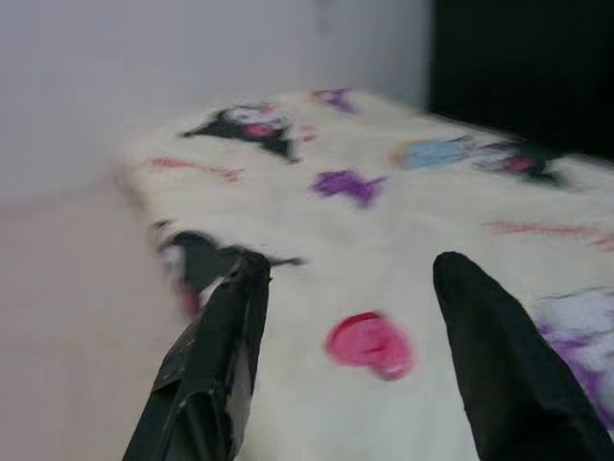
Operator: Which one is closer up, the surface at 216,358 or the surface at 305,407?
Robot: The surface at 216,358
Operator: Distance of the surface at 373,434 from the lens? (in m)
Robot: About 0.26 m
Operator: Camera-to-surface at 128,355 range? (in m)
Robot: About 0.40 m
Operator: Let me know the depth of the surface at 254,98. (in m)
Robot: About 0.84 m
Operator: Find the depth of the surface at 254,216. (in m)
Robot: About 0.51 m
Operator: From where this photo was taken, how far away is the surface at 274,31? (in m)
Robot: About 0.84 m
